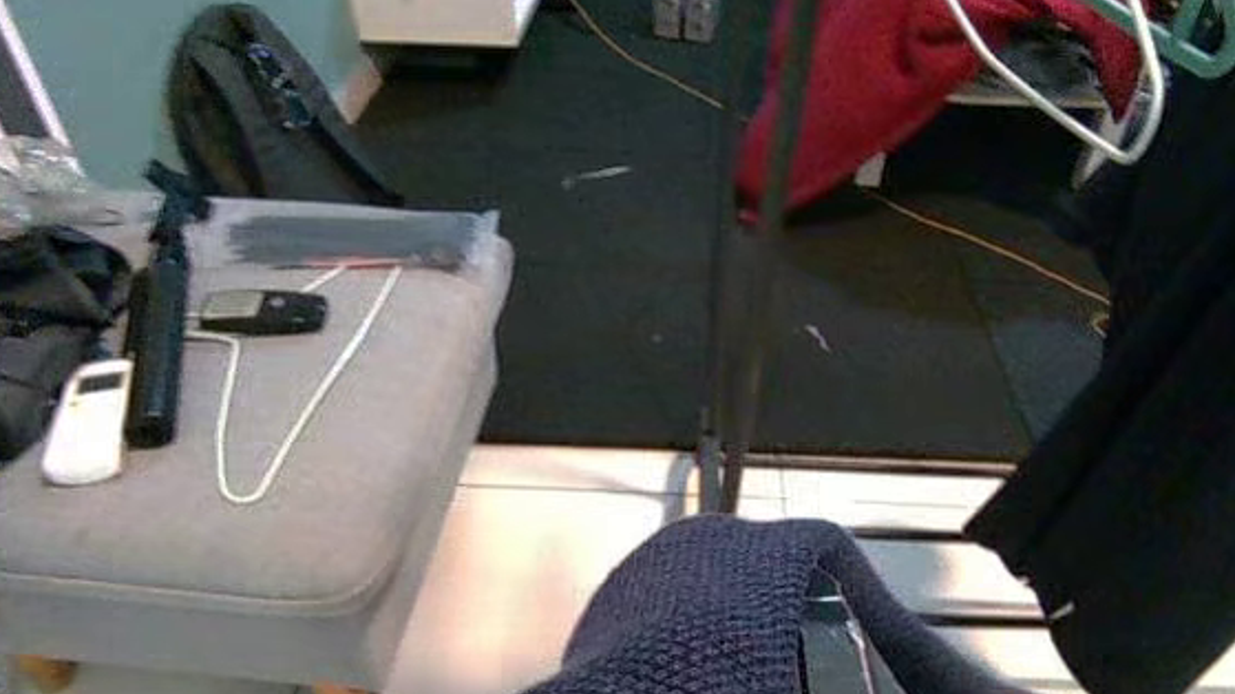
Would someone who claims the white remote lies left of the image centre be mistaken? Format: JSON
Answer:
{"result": "no"}
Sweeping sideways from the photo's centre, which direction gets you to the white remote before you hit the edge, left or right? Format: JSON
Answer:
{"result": "left"}
